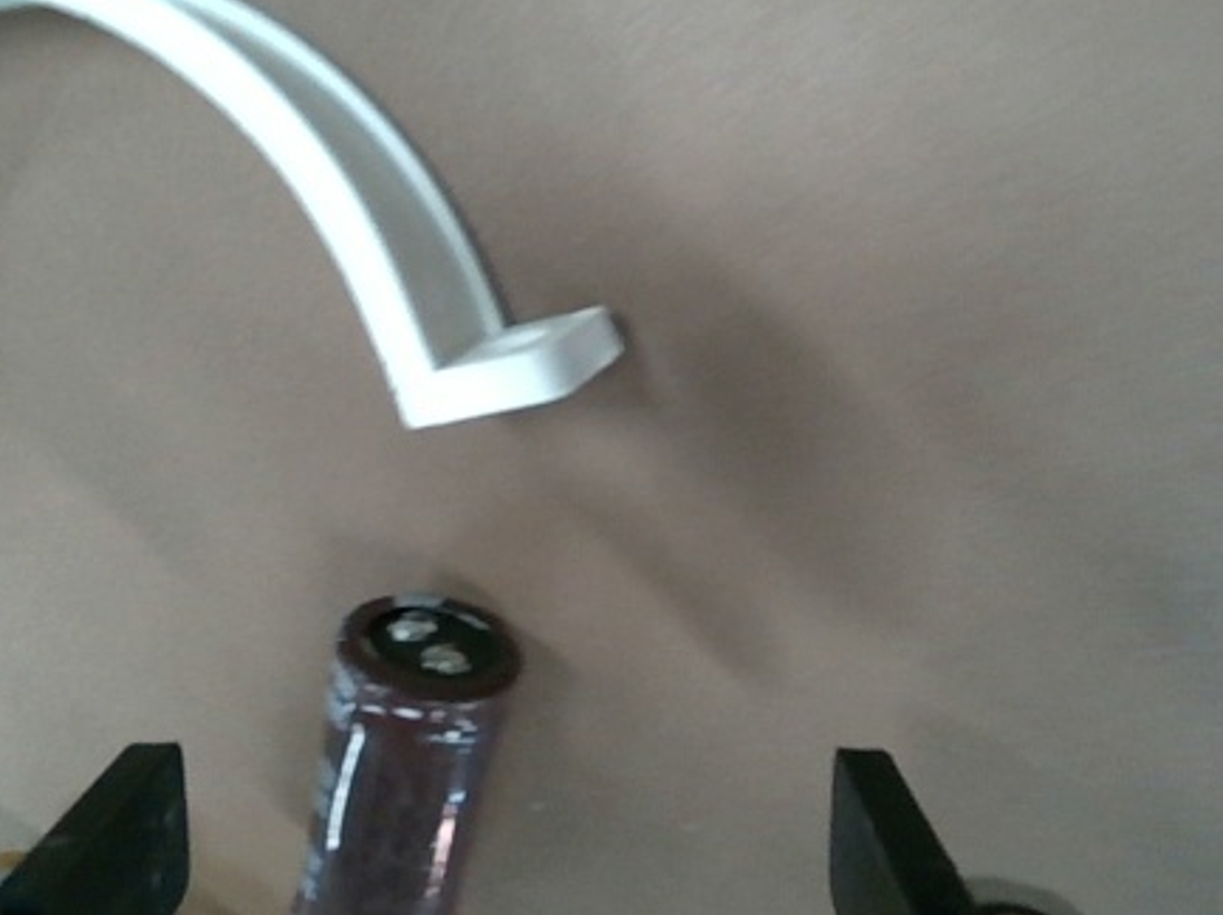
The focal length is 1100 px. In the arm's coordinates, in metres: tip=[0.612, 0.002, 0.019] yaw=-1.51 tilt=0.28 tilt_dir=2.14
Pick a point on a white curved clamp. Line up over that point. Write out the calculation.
White curved clamp: at (526, 354)
Going straight down, the gripper lands at: (553, 719)
Offset right in the image: about 0.005 m (measured parallel to the ground, though from here the point appears left of the landing spot)
Offset up in the image: about 0.069 m
Image right, in the arm's axes = (cos(yaw), sin(yaw)) = (cos(-1.51), sin(-1.51)) = (0.061, -0.998)
Image up, in the arm's axes = (-sin(yaw), cos(yaw)) = (0.998, 0.061)
Move = offset right * image right + offset up * image up = 0.005 * (0.061, -0.998) + 0.069 * (0.998, 0.061) = (0.069, -0.001) m
New position = tip + move = (0.612, 0.002) + (0.069, -0.001) = (0.681, 0.001) m
Length of the move = sqrt(0.069^2 + (-0.001)^2) = 0.069 m
Lined up before the move (within 0.02 m)? 0.069 >= 0.02, so no
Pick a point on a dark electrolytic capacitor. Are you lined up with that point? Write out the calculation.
Dark electrolytic capacitor: at (405, 789)
Going straight down, the gripper lands at: (553, 719)
Offset right in the image: about -0.017 m
Offset up in the image: about 0.000 m
Image right, in the arm's axes = (cos(yaw), sin(yaw)) = (cos(-1.51), sin(-1.51)) = (0.061, -0.998)
Image up, in the arm's axes = (-sin(yaw), cos(yaw)) = (0.998, 0.061)
Move = offset right * image right + offset up * image up = -0.017 * (0.061, -0.998) + 0.000 * (0.998, 0.061) = (-0.001, 0.017) m
New position = tip + move = (0.612, 0.002) + (-0.001, 0.017) = (0.611, 0.019) m
Length of the move = sqrt((-0.001)^2 + 0.017^2) = 0.017 m
Lined up (within 0.02 m)? 0.017 < 0.02, so yes
